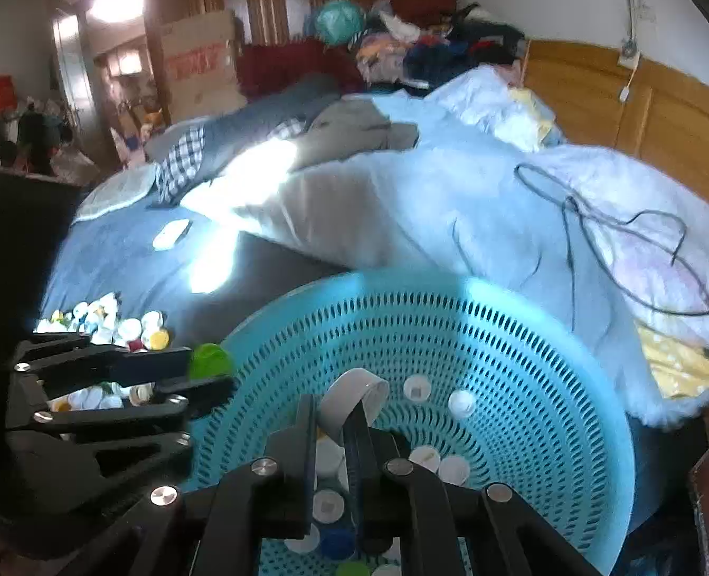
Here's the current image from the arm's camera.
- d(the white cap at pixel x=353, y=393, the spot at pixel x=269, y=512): 55 mm
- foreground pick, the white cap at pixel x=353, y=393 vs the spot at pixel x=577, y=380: The white cap at pixel x=353, y=393
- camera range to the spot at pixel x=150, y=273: 531 mm
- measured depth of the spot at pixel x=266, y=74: 1313 mm
